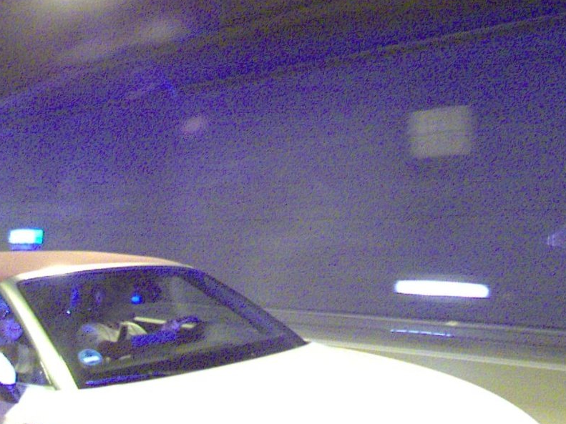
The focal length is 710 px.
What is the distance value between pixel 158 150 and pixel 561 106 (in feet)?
24.4

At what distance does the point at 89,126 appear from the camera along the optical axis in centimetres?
1536

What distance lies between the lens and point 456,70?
1078cm

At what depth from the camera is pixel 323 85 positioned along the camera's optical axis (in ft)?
39.4

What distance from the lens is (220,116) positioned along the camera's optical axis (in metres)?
13.2

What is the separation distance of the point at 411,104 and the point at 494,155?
4.91 feet

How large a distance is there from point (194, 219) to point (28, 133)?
5706 mm

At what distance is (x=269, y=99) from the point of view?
12.6m

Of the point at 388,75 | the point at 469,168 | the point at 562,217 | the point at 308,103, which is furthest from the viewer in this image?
the point at 308,103

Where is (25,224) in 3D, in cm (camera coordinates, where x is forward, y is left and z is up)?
(1651, 618, -29)

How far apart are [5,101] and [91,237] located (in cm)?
451

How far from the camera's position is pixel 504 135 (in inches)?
407

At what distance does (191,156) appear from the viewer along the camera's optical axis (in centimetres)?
1365

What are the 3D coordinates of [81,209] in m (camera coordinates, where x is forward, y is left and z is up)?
(15.33, 4.46, 0.06)

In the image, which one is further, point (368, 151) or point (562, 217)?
point (368, 151)

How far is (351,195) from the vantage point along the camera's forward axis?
11.6m

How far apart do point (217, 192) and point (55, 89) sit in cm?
556

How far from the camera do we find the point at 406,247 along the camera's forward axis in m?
11.1

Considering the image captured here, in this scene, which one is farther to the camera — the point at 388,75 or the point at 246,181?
the point at 246,181

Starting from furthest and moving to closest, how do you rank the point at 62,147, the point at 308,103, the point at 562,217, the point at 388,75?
the point at 62,147 > the point at 308,103 > the point at 388,75 > the point at 562,217

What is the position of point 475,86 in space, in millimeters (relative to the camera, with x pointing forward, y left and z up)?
(10641, -2702, 1733)

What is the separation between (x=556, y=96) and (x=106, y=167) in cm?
886

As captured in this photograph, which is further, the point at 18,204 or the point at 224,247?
the point at 18,204
